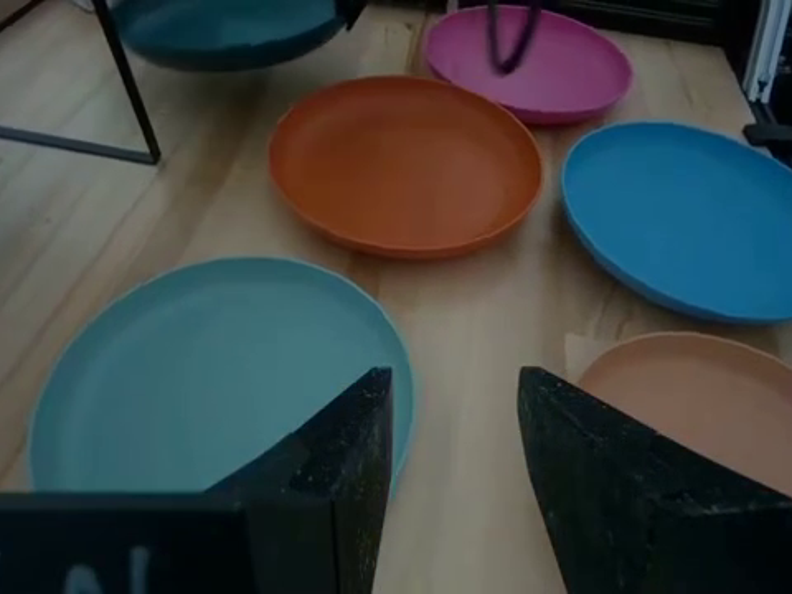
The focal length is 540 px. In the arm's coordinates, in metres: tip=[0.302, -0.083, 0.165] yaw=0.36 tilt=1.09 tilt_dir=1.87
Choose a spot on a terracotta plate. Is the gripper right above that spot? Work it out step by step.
Terracotta plate: at (723, 411)
Going straight down, the gripper lands: below the picture
Gap right in the picture ≈ 0.194 m
Gap up in the picture ≈ 0.106 m
Picture right, in the arm's axes = (cos(yaw), sin(yaw)) = (cos(0.36), sin(0.36)) = (0.936, 0.352)
Picture up, in the arm's axes = (-sin(yaw), cos(yaw)) = (-0.352, 0.936)
Move = gap right · picture right + gap up · picture up = 0.194 · (0.936, 0.352) + 0.106 · (-0.352, 0.936) = (0.144, 0.168) m
Target = tip + move = (0.302, -0.083) + (0.144, 0.168) = (0.446, 0.085) m
Length of the move = √(0.144² + 0.168²) = 0.221 m
Lined up (within 0.02 m)? 0.221 ≥ 0.02, so no
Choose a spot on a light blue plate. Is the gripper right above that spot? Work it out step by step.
Light blue plate: at (212, 380)
Going straight down, the gripper lands: below the picture
Gap right in the picture ≈ -0.104 m
Gap up in the picture ≈ 0.110 m
Picture right, in the arm's axes = (cos(yaw), sin(yaw)) = (cos(0.36), sin(0.36)) = (0.936, 0.352)
Picture up, in the arm's axes = (-sin(yaw), cos(yaw)) = (-0.352, 0.936)
Move = gap right · picture right + gap up · picture up = -0.104 · (0.936, 0.352) + 0.110 · (-0.352, 0.936) = (-0.136, 0.066) m
Target = tip + move = (0.302, -0.083) + (-0.136, 0.066) = (0.166, -0.017) m
Length of the move = √((-0.136)² + 0.066²) = 0.151 m
Lined up (within 0.02 m)? 0.151 ≥ 0.02, so no
